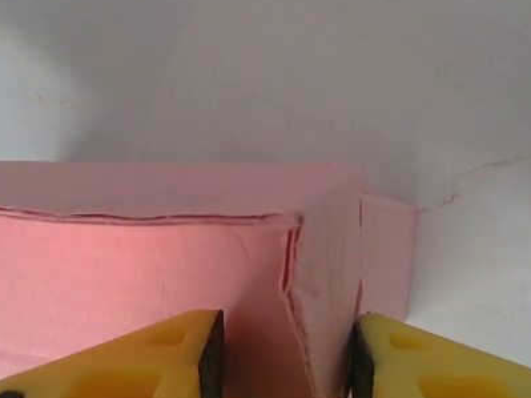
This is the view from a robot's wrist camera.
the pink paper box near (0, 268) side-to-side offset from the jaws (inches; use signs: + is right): -2
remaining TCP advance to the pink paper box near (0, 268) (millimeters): 14
